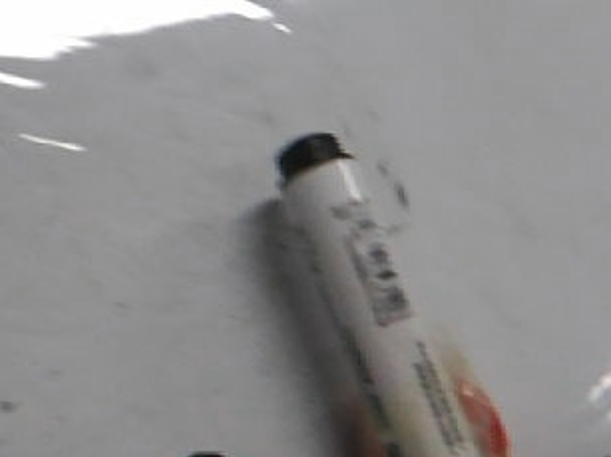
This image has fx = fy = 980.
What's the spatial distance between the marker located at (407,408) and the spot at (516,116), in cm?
8.6

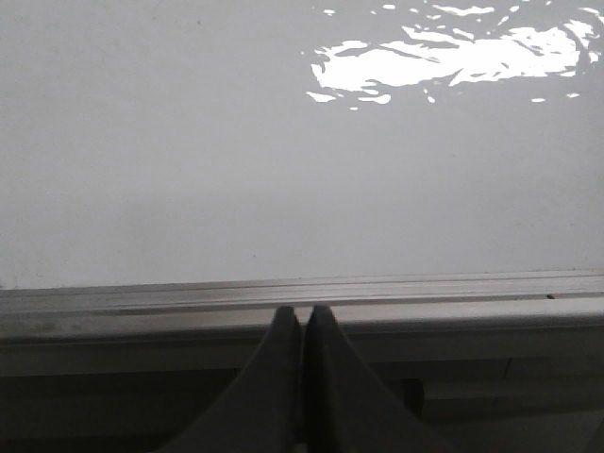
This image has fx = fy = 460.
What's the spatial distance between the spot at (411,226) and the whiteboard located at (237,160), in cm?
7.8

